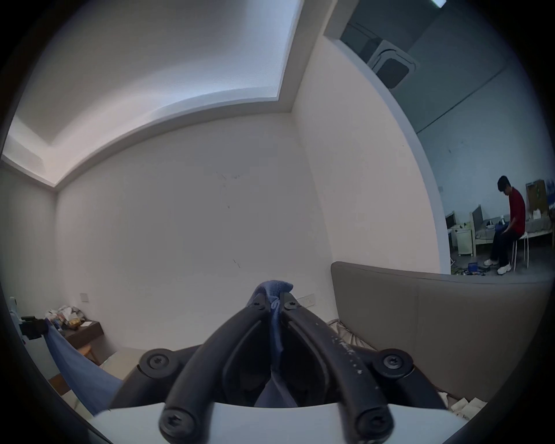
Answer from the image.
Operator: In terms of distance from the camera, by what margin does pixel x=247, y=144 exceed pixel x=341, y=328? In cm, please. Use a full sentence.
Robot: The depth of pixel x=247, y=144 minus the depth of pixel x=341, y=328 comes out to 24.0 centimeters.
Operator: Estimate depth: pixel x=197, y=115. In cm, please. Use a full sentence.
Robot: From where the picture was taken, pixel x=197, y=115 is about 106.4 centimeters away.
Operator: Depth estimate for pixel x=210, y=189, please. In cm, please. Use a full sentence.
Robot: Pixel x=210, y=189 appears at a camera distance of 110.4 centimeters.
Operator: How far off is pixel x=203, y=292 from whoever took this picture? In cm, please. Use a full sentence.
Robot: The estimated depth of pixel x=203, y=292 from the camera is 99.1 centimeters.
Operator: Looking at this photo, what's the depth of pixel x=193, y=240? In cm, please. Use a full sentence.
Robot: The range from the camera to pixel x=193, y=240 is 103.4 centimeters.
